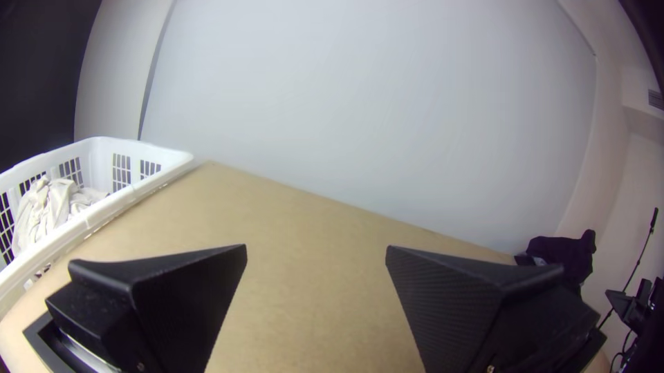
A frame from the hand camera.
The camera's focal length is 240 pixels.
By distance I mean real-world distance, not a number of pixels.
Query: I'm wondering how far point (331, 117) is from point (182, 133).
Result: 482 mm.
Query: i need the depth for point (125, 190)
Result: 269 mm.
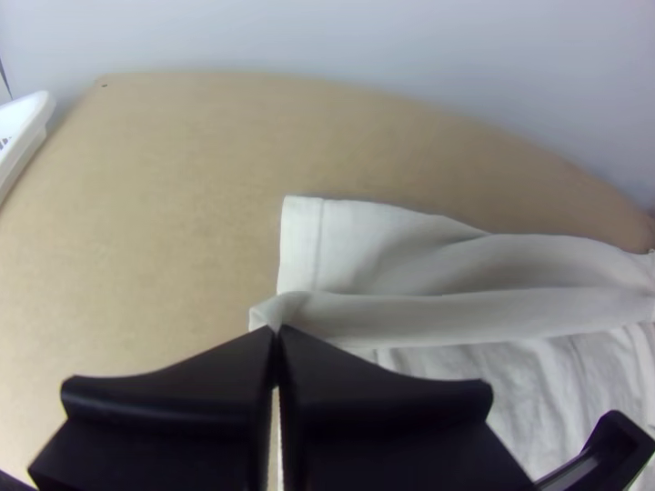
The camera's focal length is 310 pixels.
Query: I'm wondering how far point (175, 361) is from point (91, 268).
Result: 77 mm.
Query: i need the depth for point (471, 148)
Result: 270 mm.
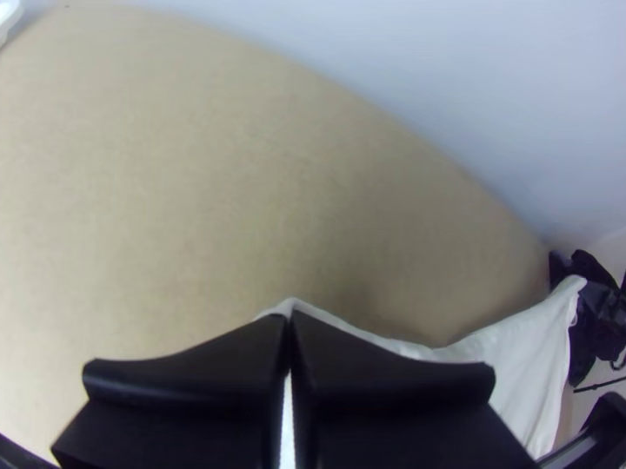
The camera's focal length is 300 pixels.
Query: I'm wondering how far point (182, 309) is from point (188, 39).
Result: 256 mm.
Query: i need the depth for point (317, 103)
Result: 285 mm.
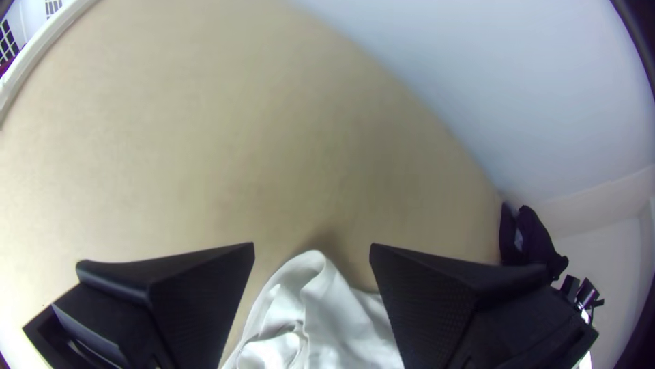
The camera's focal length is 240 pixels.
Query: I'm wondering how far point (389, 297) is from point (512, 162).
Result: 836 mm.
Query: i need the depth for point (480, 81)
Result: 393 mm.
